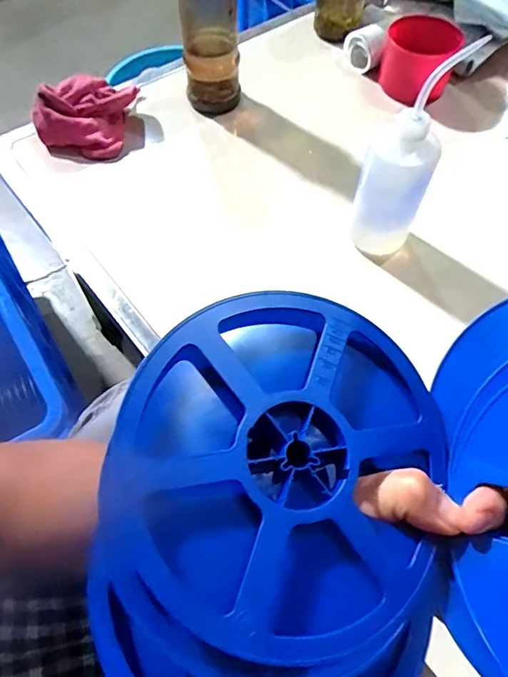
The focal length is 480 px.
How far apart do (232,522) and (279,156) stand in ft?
1.966

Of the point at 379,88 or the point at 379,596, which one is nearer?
the point at 379,596

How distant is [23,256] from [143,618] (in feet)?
4.305

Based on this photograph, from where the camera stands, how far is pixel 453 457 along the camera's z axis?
257mm

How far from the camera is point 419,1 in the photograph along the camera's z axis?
81.5 cm

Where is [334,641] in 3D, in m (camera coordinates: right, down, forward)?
(0.035, 0.133, 0.212)

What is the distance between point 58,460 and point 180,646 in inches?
6.73

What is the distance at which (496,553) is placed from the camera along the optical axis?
0.233 metres

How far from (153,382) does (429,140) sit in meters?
0.381

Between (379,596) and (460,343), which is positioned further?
(460,343)

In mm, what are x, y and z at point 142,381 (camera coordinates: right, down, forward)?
(-53, 21, 231)

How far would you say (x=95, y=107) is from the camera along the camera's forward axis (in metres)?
0.653

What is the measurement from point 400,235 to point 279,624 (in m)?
0.467

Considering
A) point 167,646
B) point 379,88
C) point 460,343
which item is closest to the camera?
point 167,646

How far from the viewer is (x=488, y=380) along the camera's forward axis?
0.265 meters

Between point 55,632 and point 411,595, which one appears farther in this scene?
point 55,632

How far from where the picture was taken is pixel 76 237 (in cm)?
89.4

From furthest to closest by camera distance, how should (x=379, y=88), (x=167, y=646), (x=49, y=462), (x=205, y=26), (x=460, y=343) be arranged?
(x=379, y=88), (x=205, y=26), (x=49, y=462), (x=460, y=343), (x=167, y=646)

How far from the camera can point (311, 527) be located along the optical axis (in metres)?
0.229

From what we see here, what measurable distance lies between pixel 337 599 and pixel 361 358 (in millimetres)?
121

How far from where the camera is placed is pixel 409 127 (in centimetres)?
44.9

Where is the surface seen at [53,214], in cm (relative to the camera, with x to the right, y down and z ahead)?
(-34.0, -21.0, 82.1)

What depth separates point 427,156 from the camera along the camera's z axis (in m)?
0.477
